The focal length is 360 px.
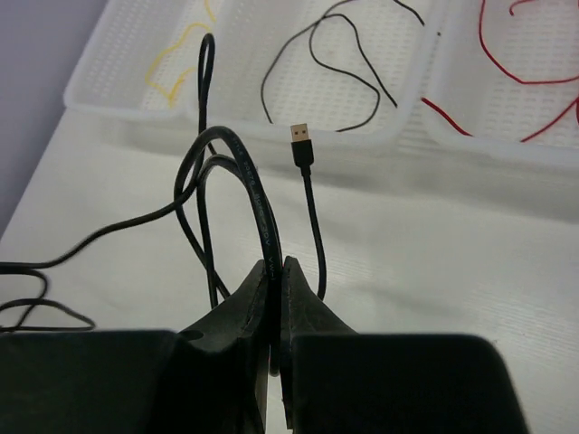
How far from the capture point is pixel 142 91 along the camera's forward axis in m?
0.621

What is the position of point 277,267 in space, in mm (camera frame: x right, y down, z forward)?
(-5, 17, 125)

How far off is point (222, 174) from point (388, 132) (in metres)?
0.265

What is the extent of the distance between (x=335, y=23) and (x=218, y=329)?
20.78 inches

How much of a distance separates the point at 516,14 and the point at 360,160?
0.783 feet

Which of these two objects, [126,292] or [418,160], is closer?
[418,160]

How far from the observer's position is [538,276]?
0.324 m

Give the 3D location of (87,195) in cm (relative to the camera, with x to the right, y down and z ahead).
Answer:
(-34.7, -4.1, 60.3)

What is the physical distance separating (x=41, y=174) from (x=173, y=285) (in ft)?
1.364

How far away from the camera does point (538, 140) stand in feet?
1.165

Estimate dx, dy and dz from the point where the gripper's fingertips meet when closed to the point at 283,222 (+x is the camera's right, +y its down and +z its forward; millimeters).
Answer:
(-4, -15, 294)

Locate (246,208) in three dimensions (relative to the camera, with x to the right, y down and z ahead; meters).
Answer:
(-0.059, -0.015, 0.471)

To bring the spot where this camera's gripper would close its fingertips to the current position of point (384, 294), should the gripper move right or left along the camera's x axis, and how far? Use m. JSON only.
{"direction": "right", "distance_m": 0.101}

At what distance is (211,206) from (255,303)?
0.414 meters

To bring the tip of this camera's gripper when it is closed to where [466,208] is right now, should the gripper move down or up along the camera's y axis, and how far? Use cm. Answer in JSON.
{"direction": "up", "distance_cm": 3.1}

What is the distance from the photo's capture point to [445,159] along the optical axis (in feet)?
1.281

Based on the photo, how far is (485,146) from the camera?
0.278 metres

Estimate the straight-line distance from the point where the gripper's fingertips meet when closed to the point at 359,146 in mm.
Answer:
202

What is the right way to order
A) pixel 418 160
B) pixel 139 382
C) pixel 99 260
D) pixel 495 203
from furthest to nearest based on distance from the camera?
pixel 99 260
pixel 418 160
pixel 495 203
pixel 139 382

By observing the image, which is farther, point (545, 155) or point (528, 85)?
point (528, 85)

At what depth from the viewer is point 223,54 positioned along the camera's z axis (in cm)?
44.7

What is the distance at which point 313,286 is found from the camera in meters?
0.403

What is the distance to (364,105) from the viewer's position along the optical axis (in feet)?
1.458

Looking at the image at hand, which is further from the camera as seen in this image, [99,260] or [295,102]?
[99,260]

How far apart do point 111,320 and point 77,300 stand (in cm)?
8.3

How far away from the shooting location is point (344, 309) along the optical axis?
0.382m

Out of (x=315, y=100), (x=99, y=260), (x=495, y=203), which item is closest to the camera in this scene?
(x=495, y=203)
